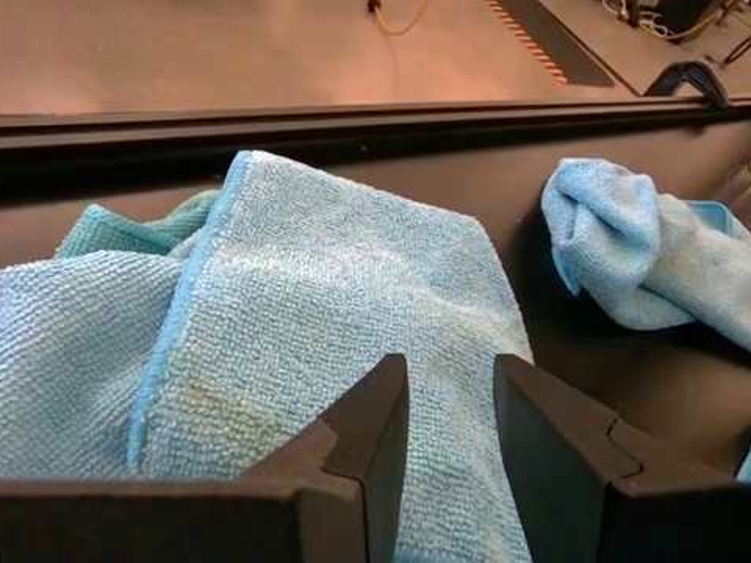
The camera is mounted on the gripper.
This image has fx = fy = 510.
How big is the gap between the gripper tips and the turquoise towel located at <174, 346> (mm)?
=> 69
Side of the pale blue towel located at <661, 255> with respect to the end effector: left or right?
=> right
